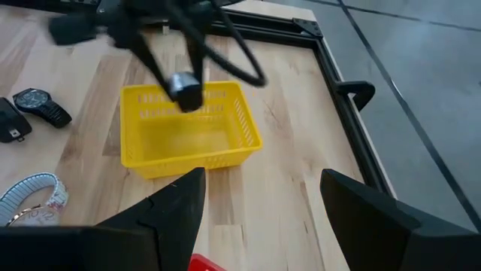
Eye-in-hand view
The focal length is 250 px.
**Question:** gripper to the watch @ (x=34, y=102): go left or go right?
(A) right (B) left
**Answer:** B

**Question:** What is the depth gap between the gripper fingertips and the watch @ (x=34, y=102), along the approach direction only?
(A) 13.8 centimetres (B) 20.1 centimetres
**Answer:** B

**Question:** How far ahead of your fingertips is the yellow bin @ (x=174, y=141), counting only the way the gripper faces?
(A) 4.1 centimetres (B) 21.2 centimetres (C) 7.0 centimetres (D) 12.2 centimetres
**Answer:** B

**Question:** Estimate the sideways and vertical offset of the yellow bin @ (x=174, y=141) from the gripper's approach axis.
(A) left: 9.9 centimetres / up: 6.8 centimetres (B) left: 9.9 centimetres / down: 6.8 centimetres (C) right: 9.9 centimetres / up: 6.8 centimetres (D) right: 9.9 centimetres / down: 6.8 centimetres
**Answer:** B

